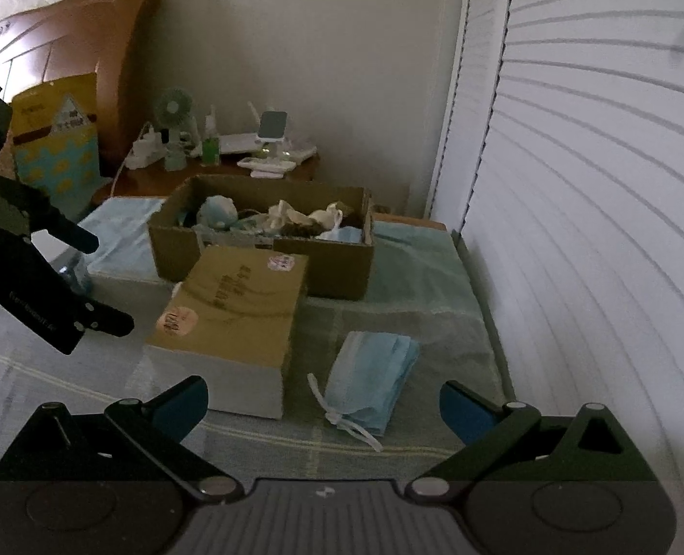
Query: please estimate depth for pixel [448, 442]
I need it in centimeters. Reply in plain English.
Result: Pixel [448, 442] sits about 23.2 cm away.
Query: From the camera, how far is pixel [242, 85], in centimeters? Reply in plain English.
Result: Depth: 89.5 cm.
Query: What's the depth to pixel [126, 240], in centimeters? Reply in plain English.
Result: 41.5 cm.
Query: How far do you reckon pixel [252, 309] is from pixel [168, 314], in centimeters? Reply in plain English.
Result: Close to 6.1 cm.
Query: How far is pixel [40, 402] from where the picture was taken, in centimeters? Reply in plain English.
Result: It's 20.7 cm away.
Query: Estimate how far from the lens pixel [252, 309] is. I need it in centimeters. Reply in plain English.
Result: Maybe 24.3 cm.
